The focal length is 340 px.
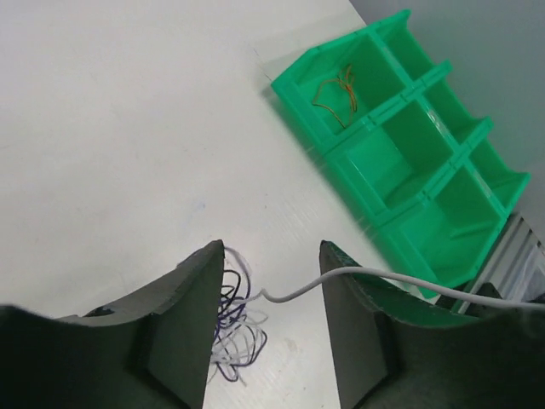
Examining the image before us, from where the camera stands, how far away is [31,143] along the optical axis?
319mm

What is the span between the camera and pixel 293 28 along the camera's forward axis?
540mm

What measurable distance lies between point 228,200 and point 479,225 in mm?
391

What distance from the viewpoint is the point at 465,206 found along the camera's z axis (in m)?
0.525

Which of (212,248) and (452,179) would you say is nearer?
(212,248)

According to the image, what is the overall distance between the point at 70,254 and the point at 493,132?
2.315ft

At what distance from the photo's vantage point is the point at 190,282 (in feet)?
0.311

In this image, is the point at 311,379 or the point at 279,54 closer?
the point at 311,379

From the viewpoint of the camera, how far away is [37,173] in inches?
12.34

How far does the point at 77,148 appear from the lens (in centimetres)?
33.6

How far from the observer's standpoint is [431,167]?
1.668ft

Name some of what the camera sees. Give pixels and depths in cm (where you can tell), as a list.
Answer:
- knot [228,328]: 34.7 cm
- single white strand [400,278]

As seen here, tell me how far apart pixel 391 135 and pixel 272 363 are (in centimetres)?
39.8

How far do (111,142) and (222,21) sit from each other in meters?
0.255

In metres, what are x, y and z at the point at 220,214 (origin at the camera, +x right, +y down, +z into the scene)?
(-0.062, 0.005, 0.383)

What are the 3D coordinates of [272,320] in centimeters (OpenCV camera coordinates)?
(-0.3, 12.3, 37.1)

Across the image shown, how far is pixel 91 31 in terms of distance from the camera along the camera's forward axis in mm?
383

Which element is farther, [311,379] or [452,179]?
[452,179]
